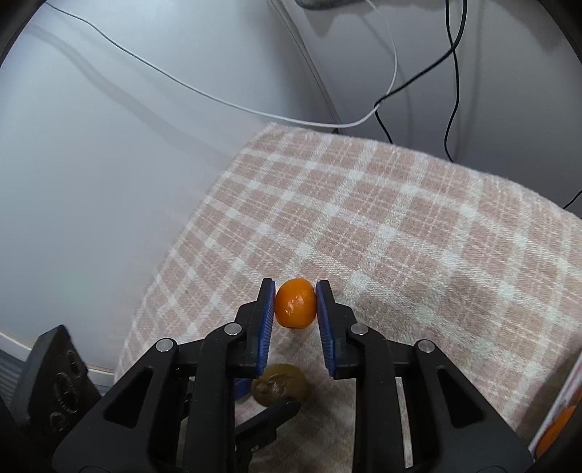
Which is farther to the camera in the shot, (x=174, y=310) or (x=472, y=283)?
(x=174, y=310)

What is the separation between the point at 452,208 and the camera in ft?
0.403

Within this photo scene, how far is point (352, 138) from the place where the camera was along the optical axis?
0.198m

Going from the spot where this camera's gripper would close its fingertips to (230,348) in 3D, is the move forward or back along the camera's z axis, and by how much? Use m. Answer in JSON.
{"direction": "back", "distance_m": 0.059}

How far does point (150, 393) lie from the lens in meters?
0.041

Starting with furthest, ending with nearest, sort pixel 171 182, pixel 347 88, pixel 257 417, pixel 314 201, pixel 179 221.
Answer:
pixel 347 88
pixel 179 221
pixel 171 182
pixel 314 201
pixel 257 417

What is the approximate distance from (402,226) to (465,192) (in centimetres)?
5.6

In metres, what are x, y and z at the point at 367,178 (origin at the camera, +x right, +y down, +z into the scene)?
(0.059, -0.041, 0.168)

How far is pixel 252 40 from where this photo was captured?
0.722 feet

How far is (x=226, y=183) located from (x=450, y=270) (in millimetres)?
234

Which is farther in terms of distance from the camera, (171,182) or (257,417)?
(171,182)

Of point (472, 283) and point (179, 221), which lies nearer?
point (472, 283)

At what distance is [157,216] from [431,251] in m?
0.272

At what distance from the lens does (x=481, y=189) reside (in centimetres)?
11.7

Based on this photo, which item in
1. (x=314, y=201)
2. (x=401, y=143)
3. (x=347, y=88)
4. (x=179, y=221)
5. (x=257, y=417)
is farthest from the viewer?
(x=401, y=143)

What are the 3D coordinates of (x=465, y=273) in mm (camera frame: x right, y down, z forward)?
(103, 26, 103)

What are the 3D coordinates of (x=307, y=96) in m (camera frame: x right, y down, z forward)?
(0.025, -0.226, 0.333)

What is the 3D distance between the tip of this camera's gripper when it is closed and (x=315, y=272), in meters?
0.027

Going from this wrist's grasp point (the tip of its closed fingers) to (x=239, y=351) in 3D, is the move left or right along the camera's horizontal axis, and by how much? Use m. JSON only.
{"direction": "left", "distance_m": 0.020}

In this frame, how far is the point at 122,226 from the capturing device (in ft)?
0.658

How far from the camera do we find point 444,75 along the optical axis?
0.601 feet

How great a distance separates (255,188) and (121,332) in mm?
270

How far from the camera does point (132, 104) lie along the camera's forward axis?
162 millimetres

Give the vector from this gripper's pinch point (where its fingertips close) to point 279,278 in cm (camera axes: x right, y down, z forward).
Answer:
(-1.1, -0.1, 3.1)

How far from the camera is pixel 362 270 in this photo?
0.446 feet

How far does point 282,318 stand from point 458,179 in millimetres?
153

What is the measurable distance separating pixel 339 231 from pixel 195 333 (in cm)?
14.8
